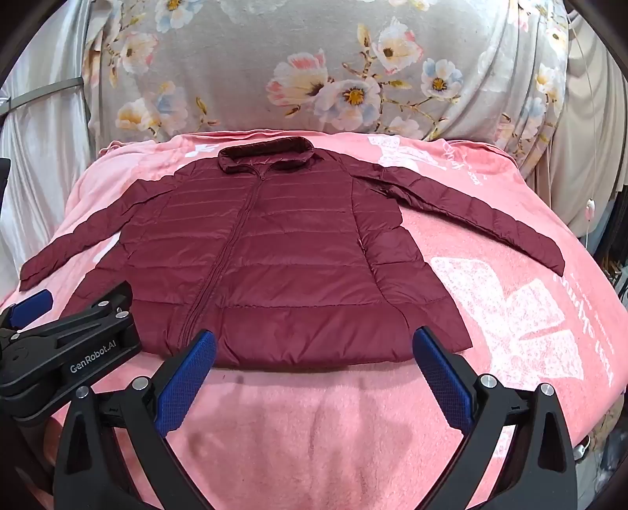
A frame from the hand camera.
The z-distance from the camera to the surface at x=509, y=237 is 12.9 in.
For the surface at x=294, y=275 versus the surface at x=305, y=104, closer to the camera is the surface at x=294, y=275.
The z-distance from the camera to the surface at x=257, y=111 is 24.1 in.
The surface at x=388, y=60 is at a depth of 19.8 in.
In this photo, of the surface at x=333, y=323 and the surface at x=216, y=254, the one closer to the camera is the surface at x=333, y=323.
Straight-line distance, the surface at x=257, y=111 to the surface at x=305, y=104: 5.7 in.
